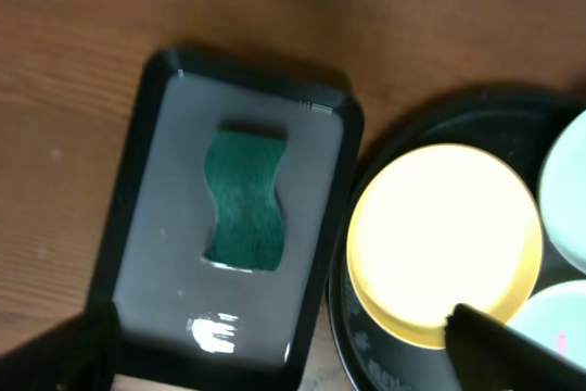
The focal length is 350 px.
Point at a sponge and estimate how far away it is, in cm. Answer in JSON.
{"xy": [246, 201], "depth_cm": 29.6}
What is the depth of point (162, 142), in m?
0.320
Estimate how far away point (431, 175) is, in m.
0.332
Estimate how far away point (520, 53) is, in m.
0.344
